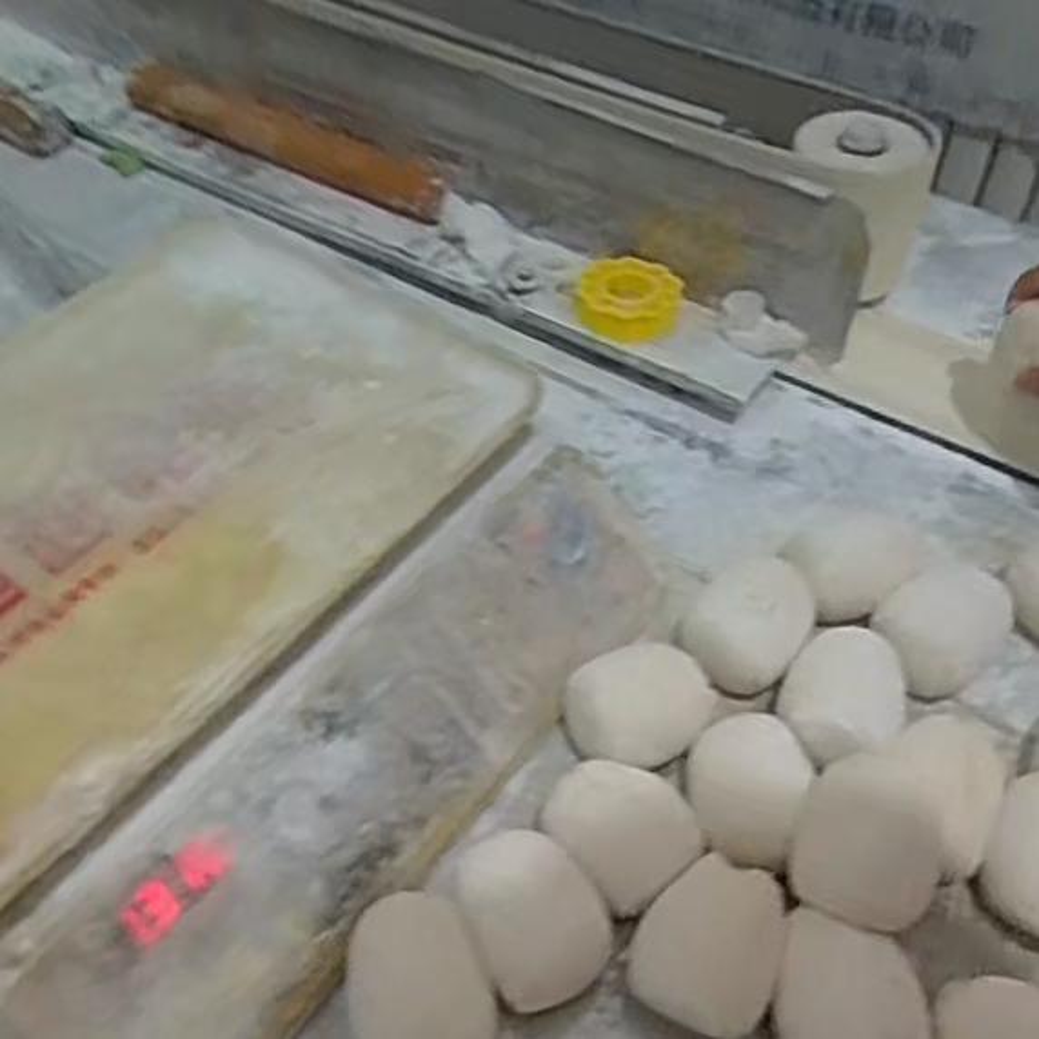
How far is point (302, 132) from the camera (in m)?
0.79
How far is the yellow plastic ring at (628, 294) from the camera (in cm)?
67.8
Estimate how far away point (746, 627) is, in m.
0.49
